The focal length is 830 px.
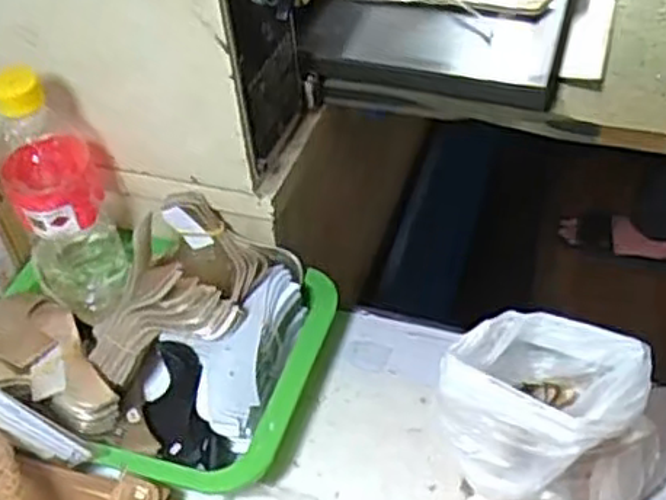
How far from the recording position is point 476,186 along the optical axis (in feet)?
5.657

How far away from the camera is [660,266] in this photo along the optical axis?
5.820ft

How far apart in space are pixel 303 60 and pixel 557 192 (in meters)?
1.169

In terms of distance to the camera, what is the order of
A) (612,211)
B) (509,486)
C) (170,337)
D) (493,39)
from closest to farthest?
(509,486) < (170,337) < (493,39) < (612,211)

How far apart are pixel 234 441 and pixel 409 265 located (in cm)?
131.0

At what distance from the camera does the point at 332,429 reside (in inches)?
23.87

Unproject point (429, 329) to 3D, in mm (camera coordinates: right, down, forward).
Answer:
(76, 62, 646)

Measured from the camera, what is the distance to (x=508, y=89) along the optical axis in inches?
24.64

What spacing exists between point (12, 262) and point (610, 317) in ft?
4.932

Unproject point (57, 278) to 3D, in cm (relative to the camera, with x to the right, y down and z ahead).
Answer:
(-21.5, 2.2, 65.7)

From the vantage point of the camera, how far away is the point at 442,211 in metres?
1.771

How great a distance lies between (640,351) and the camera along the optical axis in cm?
49.5

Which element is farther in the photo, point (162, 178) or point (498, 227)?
point (498, 227)

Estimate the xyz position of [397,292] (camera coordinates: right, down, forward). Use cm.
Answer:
(14.9, 9.9, 189.6)

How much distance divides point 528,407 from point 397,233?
1.346 m

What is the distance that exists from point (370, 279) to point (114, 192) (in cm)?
122.6

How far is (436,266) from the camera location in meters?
1.849

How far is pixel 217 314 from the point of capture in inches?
23.01

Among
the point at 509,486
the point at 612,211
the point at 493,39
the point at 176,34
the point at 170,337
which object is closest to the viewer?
the point at 509,486

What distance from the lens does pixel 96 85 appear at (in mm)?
592

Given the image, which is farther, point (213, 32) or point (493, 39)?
point (493, 39)

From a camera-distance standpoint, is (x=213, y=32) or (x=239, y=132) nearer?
(x=213, y=32)

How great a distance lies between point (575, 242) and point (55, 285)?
1358mm
